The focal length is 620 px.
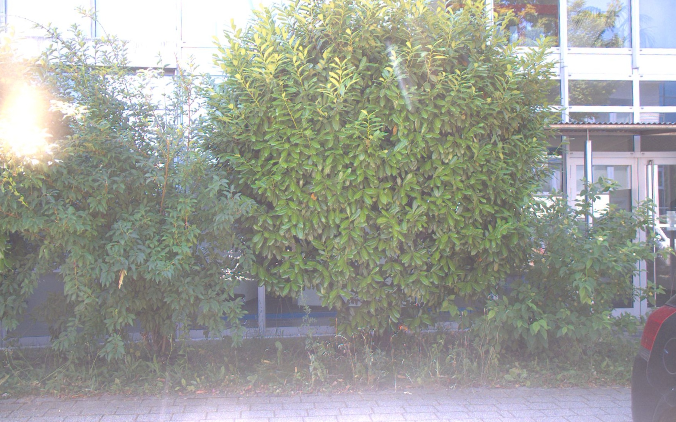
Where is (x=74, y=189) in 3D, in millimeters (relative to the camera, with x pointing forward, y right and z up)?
(4709, -2017, 156)

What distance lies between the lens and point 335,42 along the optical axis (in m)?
5.24

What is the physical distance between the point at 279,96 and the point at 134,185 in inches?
53.8

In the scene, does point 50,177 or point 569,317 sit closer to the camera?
point 50,177

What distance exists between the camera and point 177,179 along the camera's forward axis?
4.73 metres

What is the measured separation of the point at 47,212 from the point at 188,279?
45.0 inches

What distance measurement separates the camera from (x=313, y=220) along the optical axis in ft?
16.9

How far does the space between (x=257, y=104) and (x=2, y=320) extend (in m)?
2.69

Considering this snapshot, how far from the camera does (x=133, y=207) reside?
5.15 meters

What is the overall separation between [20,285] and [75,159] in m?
1.20

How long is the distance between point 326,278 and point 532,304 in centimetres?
226

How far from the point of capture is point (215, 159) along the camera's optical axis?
5303mm

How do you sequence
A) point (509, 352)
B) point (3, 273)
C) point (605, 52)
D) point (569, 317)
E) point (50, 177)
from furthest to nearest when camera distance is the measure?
point (605, 52)
point (509, 352)
point (569, 317)
point (3, 273)
point (50, 177)

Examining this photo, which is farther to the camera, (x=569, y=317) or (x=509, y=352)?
(x=509, y=352)

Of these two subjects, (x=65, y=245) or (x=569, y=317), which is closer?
(x=65, y=245)

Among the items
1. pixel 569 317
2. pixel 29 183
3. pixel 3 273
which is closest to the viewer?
pixel 29 183

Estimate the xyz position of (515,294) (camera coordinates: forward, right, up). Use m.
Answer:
(5.95, 1.71, -0.78)

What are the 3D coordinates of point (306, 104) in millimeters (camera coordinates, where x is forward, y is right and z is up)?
(5013, -255, 829)

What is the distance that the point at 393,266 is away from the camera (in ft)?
17.7

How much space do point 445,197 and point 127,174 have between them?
2.69m

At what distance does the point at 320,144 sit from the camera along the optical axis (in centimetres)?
499

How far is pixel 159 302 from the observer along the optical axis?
5.18 meters

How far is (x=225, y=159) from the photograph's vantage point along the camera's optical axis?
5.39m
